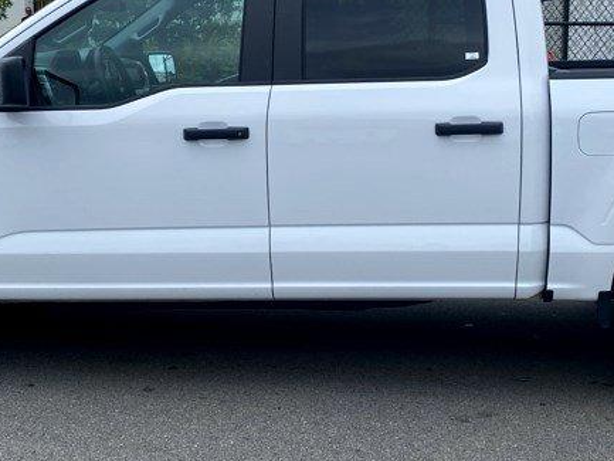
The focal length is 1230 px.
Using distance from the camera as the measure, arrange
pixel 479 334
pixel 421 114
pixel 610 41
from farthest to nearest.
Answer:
pixel 610 41 → pixel 479 334 → pixel 421 114

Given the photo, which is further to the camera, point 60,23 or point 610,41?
point 610,41

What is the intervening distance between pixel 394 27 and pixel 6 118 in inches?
68.8

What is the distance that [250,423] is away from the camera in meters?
5.27

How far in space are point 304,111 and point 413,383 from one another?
145cm

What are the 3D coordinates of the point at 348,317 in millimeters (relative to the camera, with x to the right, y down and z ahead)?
(240, 496, 7147)

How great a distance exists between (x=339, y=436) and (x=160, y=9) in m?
2.01

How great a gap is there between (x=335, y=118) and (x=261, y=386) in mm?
1372

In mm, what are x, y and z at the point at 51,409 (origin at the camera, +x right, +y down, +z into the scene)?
(-1114, 777, 5495)

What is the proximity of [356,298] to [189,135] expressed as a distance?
3.34 feet

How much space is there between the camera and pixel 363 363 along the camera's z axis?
6153 mm

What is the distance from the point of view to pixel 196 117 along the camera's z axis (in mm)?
5287

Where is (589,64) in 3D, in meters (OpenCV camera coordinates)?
(1.40, -0.82, 6.02)

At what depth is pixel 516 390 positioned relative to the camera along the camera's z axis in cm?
569

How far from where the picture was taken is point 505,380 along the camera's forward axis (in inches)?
230

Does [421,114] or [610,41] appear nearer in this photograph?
[421,114]

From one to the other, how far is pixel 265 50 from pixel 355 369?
168 cm

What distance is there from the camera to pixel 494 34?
206 inches

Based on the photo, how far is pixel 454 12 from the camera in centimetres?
528

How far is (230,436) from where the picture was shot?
201 inches

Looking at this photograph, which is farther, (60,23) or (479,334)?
(479,334)

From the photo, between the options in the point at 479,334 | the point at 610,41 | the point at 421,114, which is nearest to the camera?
the point at 421,114

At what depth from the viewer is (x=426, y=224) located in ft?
17.2
